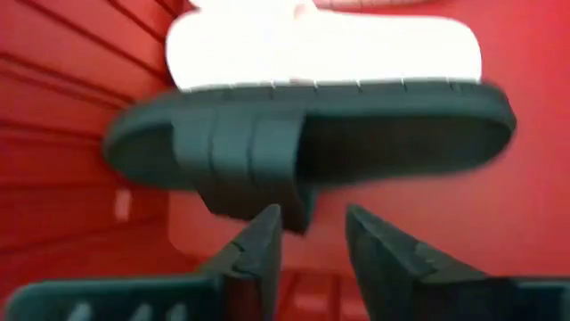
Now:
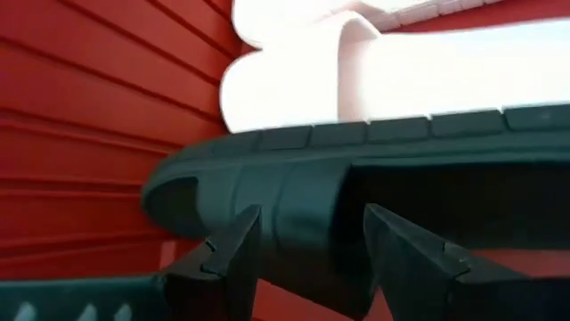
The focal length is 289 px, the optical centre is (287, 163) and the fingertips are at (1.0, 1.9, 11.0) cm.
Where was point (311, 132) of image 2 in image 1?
[272, 91]
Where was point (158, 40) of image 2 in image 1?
out of view
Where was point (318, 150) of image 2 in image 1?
[279, 100]
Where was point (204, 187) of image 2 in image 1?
[180, 132]
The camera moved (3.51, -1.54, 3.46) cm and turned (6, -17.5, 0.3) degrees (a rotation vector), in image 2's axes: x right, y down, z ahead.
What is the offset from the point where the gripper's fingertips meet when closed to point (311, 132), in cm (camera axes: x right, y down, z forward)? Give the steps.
Same point in image 1: (272, 91)
Lens distortion: small
With the camera's turn undone = (272, 91) rotated by (-6, 17.5, -0.3) degrees = (361, 121)
Shift in x = 361 - 311 = 50 px
Pixels from centre = 361 - 287 = 74 px
Depth = (focal length × move right - pixels from centre × move ahead) / shift = (289 × 3.51 - 74 × 3.46) / 50 = (1014.39 - 256.04) / 50 = 758.35 / 50 = 15.2 cm
Right of the camera = (x - centre x) × depth / focal length = (311 - 287) × 15.2 / 289 = 1.3 cm
Down from the camera = (y - centre y) × depth / focal length = (132 - 163) × 15.2 / 289 = -1.6 cm
From the fingertips = (right, down, depth) - fingertips = (1.3, -1.6, 15.2) - (1.0, 1.9, 11.0) = (0.3, -3.5, 4.2) cm
If I closed now, would that point be between the fingertips? no
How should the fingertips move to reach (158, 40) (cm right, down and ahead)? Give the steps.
Same point in image 1: out of view, so can't triangulate
Estimated depth ≈ 20.6 cm
Right of the camera ≈ -9.3 cm
Down from the camera ≈ -8.9 cm
From the fingertips = (right, down, depth) - fingertips = (-9.3, -8.9, 20.6) - (1.0, 1.9, 11.0) = (-10.3, -10.8, 9.6) cm
If I closed now, would that point be between the fingertips? no
